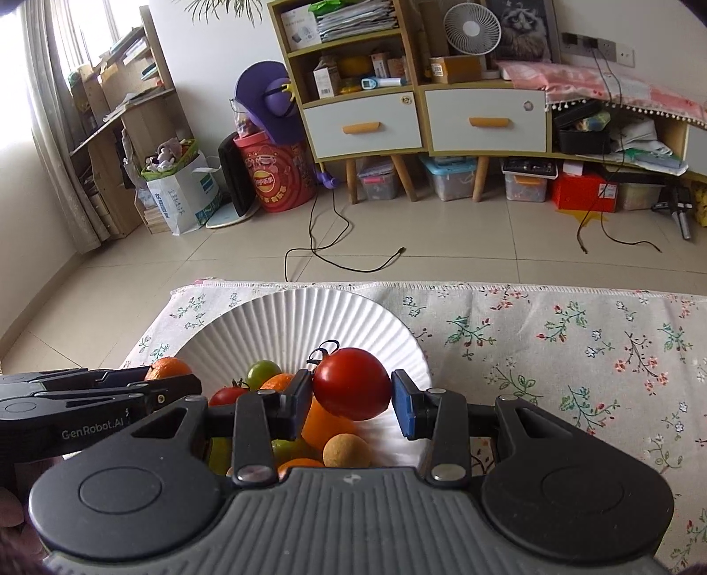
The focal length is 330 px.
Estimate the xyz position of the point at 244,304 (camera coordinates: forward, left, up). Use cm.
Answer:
(26.8, 9.0, -0.4)

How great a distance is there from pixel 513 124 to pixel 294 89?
0.68 m

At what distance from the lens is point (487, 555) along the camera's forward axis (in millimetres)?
34

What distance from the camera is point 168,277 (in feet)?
3.77

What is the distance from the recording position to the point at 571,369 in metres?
0.20

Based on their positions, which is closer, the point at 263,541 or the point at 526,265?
the point at 263,541

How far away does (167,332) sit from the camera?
1.118 feet

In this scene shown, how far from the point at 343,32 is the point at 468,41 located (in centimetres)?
37.5

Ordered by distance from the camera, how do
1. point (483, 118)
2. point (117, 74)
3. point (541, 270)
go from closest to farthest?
point (541, 270) → point (483, 118) → point (117, 74)

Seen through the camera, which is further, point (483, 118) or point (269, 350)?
point (483, 118)

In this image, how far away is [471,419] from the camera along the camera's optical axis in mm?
88

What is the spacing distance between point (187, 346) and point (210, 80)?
1445 mm

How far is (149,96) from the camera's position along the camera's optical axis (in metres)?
1.11

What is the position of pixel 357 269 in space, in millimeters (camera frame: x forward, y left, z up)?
(889, -18, 85)

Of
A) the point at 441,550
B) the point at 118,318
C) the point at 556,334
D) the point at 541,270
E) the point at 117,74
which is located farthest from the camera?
the point at 117,74

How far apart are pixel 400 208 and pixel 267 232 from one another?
48.9 cm

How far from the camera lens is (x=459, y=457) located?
6.1 cm

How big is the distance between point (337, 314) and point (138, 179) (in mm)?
1565

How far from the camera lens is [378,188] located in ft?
3.62

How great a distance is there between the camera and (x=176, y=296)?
39.3cm

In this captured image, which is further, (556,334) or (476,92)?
(476,92)

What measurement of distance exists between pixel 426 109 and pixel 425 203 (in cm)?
33.1

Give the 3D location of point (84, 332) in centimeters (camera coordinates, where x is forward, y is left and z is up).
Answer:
(103.2, 110.8, -13.4)
